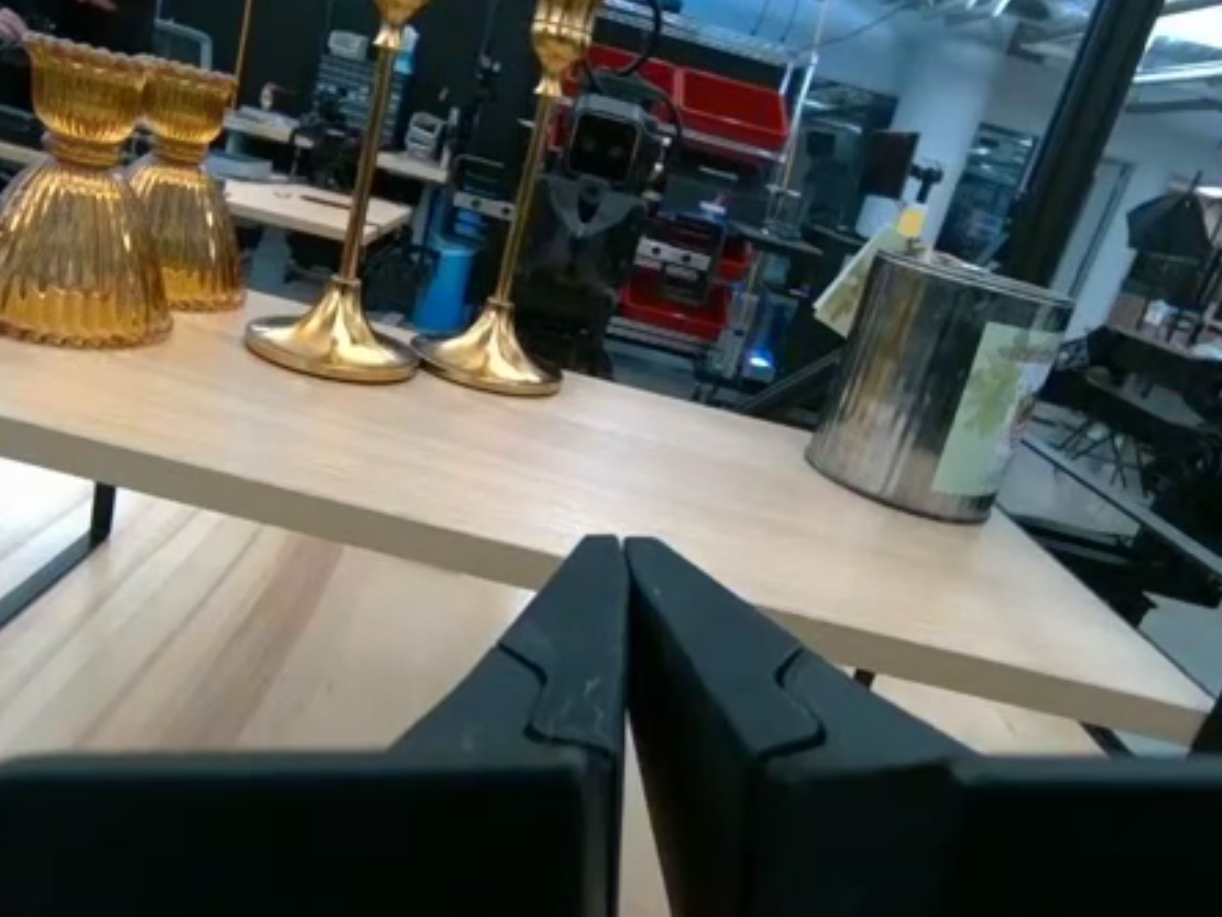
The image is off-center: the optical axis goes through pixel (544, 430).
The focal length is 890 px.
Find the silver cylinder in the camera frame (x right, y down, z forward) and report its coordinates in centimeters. (14.8, -2.7, 32.4)
